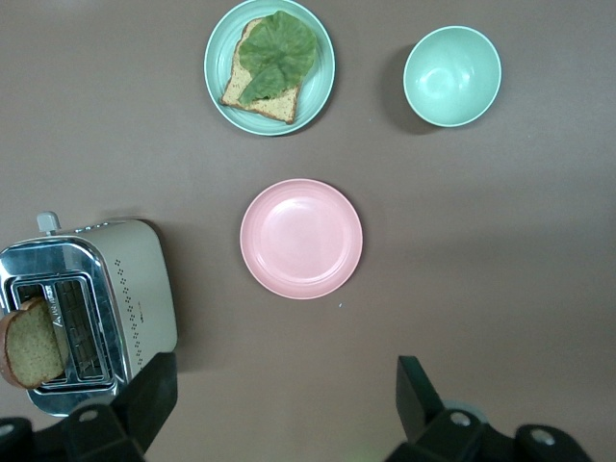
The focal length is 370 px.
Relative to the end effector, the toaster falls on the left.
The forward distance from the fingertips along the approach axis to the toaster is 30.6 centimetres.
